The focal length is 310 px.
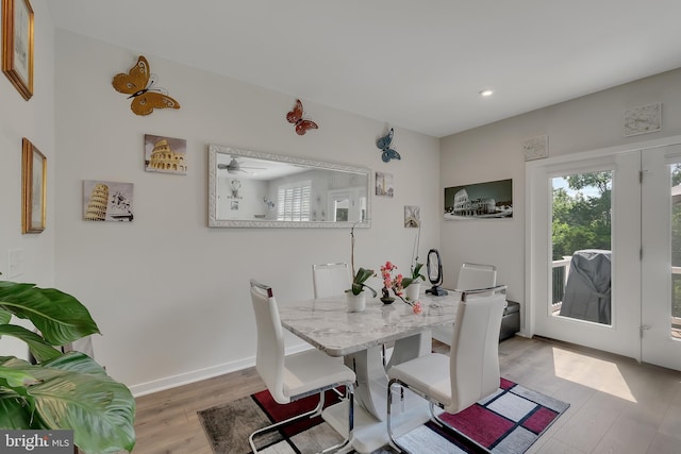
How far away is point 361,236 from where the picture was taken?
3.66m

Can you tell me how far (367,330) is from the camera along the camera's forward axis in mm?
1726

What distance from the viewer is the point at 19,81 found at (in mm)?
1284

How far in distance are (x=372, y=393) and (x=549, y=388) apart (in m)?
1.54

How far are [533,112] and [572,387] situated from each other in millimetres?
2817

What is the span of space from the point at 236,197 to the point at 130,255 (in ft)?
3.05

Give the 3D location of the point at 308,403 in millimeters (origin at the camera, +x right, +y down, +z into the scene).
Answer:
(-235, 1279, 2260)

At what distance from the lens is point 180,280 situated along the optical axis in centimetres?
256

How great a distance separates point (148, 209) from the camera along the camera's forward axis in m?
2.42

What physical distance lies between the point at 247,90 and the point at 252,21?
86 centimetres

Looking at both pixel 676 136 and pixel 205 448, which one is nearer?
pixel 205 448

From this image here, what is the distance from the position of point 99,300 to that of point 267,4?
91.0 inches

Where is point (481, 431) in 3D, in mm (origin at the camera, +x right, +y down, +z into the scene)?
(884, 1281, 1957)

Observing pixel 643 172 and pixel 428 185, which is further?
pixel 428 185

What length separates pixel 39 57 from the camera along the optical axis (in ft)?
5.68

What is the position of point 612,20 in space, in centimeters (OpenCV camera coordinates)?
(176, -134, 202)

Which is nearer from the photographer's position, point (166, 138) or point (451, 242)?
point (166, 138)

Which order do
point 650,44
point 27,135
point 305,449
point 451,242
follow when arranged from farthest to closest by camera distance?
point 451,242
point 650,44
point 305,449
point 27,135

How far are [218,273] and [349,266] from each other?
1.41 metres

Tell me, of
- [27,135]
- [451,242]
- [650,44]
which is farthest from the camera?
[451,242]

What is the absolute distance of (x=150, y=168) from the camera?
241 centimetres

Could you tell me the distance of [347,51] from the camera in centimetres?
240

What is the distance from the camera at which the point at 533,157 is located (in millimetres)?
3545
